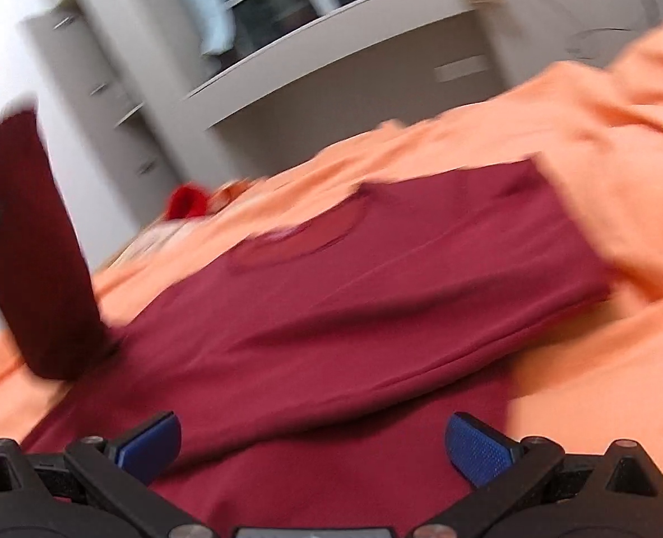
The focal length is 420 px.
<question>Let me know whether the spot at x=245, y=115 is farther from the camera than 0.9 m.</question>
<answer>yes</answer>
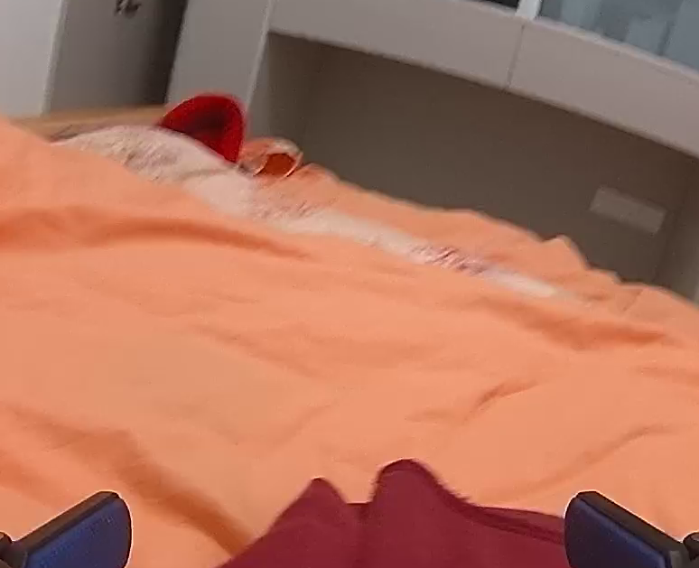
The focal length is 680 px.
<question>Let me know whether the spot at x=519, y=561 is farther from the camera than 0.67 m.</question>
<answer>no</answer>
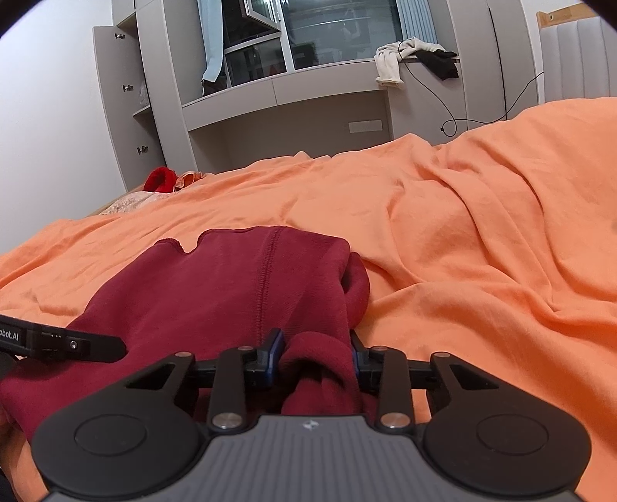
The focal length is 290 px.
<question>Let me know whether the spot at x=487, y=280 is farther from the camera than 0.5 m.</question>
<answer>no</answer>
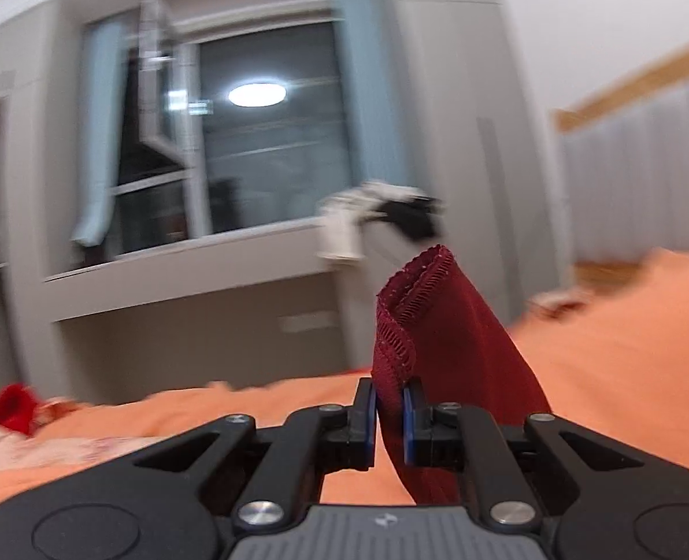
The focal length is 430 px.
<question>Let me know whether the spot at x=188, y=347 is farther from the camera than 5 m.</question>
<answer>no</answer>
